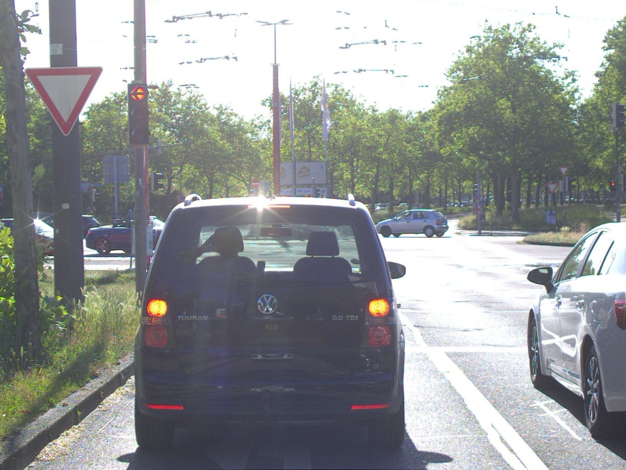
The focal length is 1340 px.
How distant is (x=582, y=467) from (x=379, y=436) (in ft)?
4.23

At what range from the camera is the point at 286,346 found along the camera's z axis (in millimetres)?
8059

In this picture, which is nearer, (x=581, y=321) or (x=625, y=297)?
(x=625, y=297)

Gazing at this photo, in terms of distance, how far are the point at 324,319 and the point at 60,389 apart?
3231 millimetres

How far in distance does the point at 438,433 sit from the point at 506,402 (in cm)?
176

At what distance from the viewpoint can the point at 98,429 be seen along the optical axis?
9.49 m

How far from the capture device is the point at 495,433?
9399mm

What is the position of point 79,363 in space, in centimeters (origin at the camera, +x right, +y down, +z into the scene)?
(-211, 115, 1209)

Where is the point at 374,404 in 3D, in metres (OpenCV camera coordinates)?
(0.36, 1.00, 7.98)

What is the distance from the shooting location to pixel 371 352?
26.4 ft

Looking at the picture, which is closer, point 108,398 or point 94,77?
point 108,398

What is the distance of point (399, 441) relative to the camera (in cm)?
849

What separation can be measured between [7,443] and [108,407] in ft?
7.44

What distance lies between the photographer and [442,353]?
14.7 m

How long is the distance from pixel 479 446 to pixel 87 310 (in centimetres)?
643

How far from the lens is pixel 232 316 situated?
800 cm

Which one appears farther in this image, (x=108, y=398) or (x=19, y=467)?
(x=108, y=398)

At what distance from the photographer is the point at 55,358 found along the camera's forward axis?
1209cm

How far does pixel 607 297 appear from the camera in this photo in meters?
9.09

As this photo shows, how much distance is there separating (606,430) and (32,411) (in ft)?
12.9

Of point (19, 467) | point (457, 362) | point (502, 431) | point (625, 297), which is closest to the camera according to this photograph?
point (19, 467)

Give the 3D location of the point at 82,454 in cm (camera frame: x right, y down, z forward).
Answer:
(-147, 139, 854)

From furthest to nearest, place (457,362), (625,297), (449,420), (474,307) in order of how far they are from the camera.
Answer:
1. (474,307)
2. (457,362)
3. (449,420)
4. (625,297)
